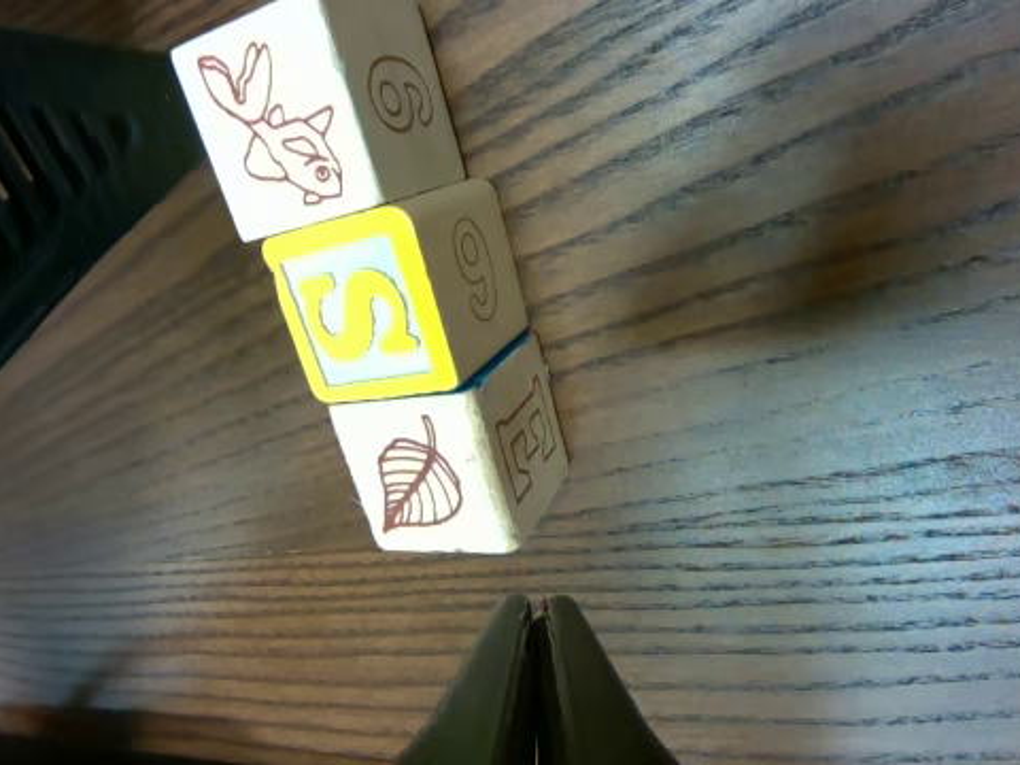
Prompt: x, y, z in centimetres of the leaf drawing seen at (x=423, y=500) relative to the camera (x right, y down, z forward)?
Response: [-1.9, 2.1, 12.1]

